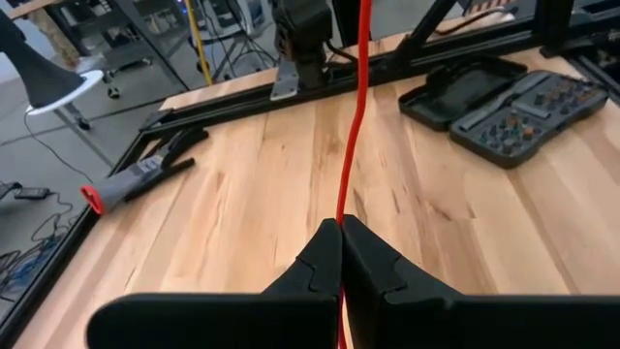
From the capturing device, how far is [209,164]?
0.528 m

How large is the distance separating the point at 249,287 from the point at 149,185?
30.2cm

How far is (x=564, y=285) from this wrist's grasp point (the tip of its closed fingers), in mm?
245

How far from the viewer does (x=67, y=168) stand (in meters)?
2.648

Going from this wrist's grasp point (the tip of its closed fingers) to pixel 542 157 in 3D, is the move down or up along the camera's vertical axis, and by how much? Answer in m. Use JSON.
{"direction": "up", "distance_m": 0.041}

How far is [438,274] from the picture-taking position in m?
0.285

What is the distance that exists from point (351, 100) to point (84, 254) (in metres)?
0.478

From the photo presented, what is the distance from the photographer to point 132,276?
401mm

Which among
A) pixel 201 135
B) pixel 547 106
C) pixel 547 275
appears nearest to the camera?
pixel 547 275

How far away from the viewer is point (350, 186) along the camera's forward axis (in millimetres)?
395

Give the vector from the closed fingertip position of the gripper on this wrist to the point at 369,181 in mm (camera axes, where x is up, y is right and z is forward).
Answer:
(14, 60, 281)

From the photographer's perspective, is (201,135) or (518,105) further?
(201,135)

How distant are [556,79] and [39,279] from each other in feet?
2.383

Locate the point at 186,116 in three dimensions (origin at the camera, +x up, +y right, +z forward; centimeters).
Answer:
(13.0, -26.9, 66.7)

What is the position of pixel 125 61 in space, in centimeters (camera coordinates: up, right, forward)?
(117.1, -188.8, 313.9)

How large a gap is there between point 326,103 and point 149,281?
381mm

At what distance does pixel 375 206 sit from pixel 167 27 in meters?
3.522

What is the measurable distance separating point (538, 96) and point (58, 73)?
6.725 ft

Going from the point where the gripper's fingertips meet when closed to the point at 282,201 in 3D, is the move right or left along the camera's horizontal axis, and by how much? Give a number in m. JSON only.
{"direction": "left", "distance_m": 0.050}

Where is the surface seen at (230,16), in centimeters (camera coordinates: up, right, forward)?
(114.7, -58.9, 222.9)

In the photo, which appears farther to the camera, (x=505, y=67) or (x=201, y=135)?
(x=201, y=135)

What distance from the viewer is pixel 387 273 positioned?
65mm

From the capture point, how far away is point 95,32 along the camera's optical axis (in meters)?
3.118

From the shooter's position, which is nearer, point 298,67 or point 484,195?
point 484,195

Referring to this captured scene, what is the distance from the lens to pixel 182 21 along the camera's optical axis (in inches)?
119.53

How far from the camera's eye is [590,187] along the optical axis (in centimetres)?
29.8

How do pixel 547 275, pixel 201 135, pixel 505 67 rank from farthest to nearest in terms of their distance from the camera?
pixel 201 135 → pixel 505 67 → pixel 547 275
